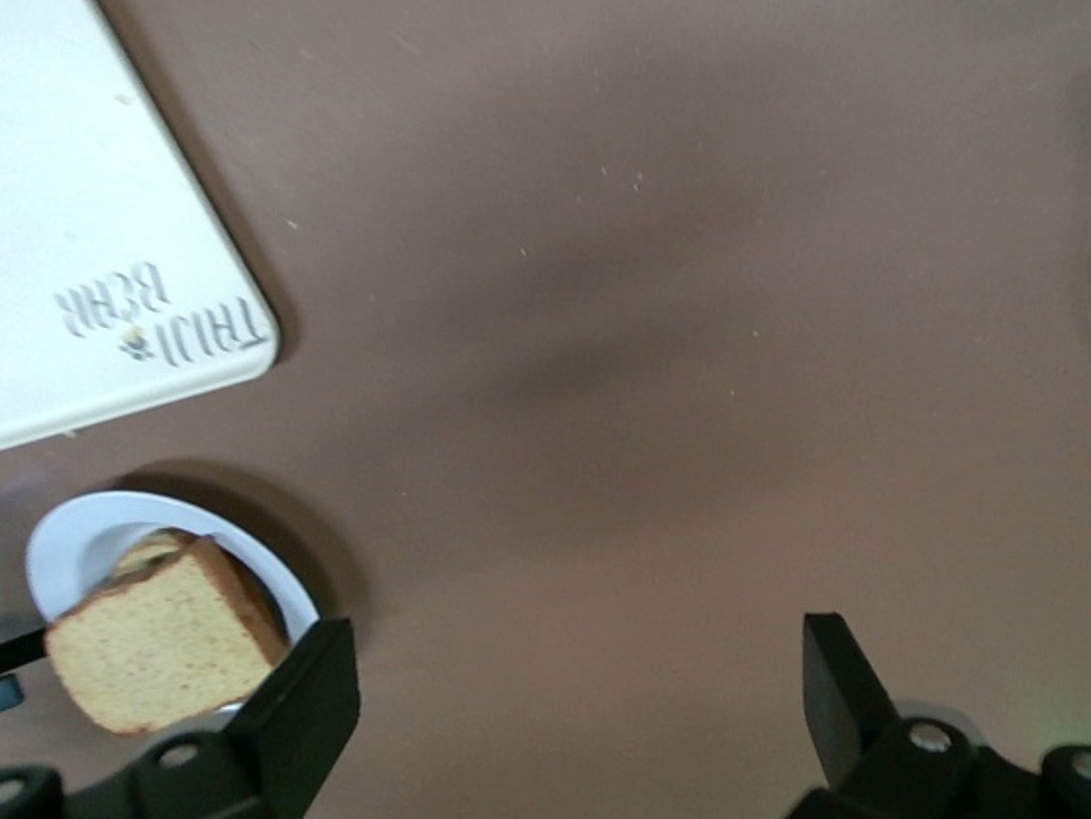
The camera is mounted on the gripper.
Q1. How wide should I open the fingers to get around the slice at <171, 643>?
A1. 0.148 metres

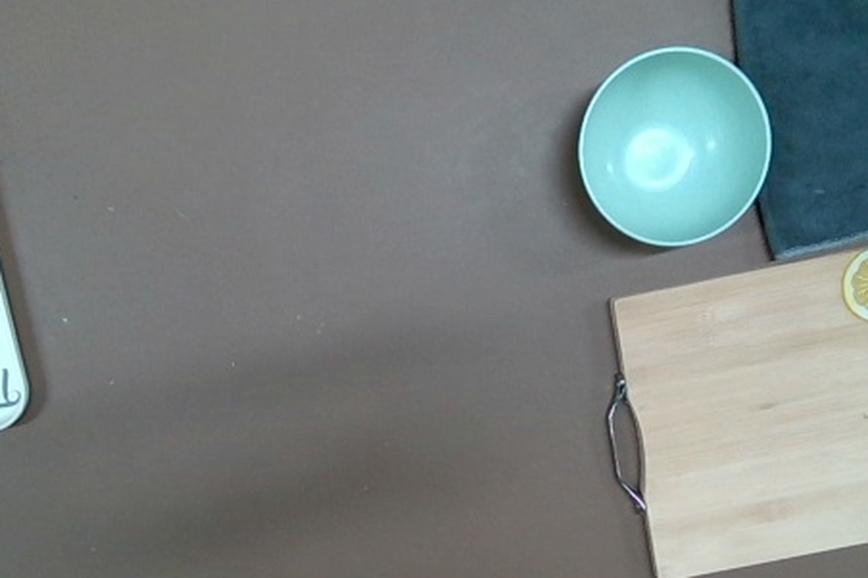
Q2. How wide should I open the fingers to get around the mint green bowl at <676, 143>?
A2. 0.133 metres

